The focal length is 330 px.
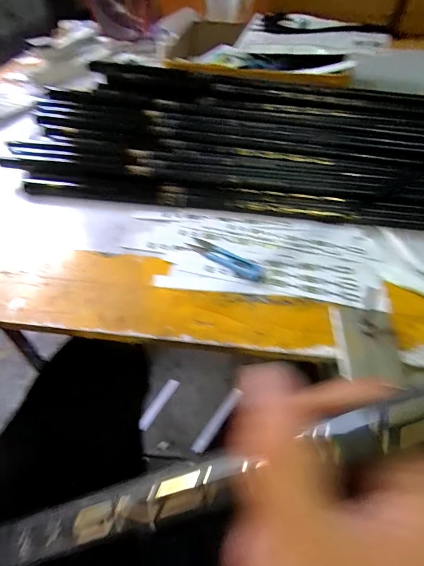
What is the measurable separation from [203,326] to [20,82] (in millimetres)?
814

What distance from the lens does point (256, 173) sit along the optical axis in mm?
473

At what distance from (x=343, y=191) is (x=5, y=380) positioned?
3.656 ft

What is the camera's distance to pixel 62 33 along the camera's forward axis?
977mm

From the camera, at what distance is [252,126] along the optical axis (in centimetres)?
52.2

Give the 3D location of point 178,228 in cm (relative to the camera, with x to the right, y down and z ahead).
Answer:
(-4.4, -7.1, 42.7)

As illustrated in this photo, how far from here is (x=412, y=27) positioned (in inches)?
39.86

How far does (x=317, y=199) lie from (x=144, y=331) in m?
0.30

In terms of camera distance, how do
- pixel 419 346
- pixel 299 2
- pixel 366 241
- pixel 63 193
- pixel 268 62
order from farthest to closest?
pixel 299 2 → pixel 268 62 → pixel 63 193 → pixel 366 241 → pixel 419 346

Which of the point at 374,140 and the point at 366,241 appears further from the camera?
the point at 374,140

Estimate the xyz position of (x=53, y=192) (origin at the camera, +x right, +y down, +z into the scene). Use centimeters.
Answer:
(-22.7, -13.0, 46.9)

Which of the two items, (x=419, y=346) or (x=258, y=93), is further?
(x=258, y=93)

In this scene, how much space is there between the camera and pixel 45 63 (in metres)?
0.80

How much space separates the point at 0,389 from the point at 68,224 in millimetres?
858

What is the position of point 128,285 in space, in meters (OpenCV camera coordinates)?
(-0.091, 0.003, 0.359)

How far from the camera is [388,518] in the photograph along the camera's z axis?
0.313 feet

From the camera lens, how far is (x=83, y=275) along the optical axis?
0.37m

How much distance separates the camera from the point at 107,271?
375 mm

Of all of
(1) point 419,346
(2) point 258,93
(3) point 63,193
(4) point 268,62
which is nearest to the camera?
(1) point 419,346

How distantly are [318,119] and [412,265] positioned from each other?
0.30 metres

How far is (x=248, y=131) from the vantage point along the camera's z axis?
0.52 meters

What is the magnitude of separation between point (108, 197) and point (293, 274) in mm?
279

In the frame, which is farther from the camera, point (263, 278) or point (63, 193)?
point (63, 193)
